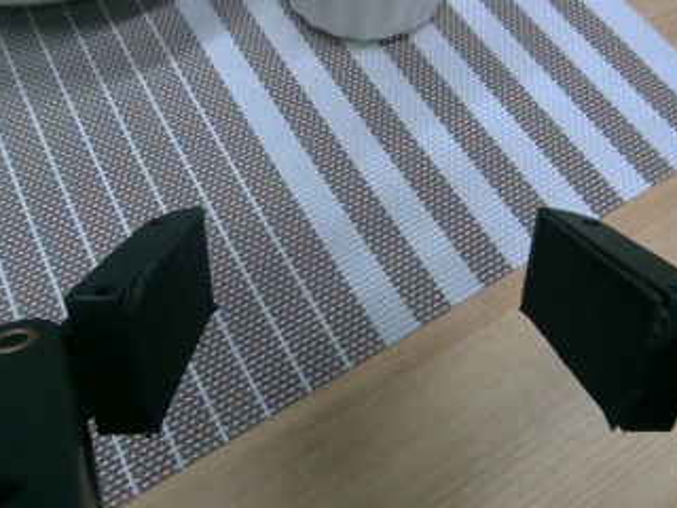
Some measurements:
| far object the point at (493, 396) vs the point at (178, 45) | The point at (178, 45). |
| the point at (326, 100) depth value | 16.0 centimeters. |
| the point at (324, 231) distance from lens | 14.3 centimeters. |
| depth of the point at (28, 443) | 5.2 centimeters. |
